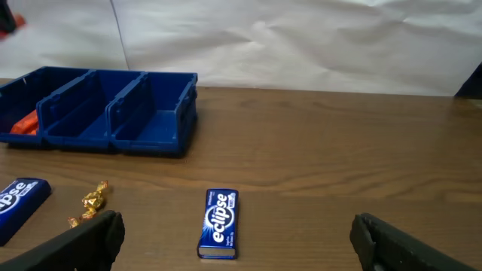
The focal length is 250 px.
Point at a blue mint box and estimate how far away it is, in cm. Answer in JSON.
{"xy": [216, 245], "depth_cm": 24.1}
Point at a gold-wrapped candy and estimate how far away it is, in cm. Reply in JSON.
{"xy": [94, 199], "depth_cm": 29.1}
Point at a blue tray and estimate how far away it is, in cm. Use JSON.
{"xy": [108, 109], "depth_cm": 34.0}
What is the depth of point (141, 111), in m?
0.429
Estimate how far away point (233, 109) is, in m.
0.519
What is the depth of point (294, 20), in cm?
51.1
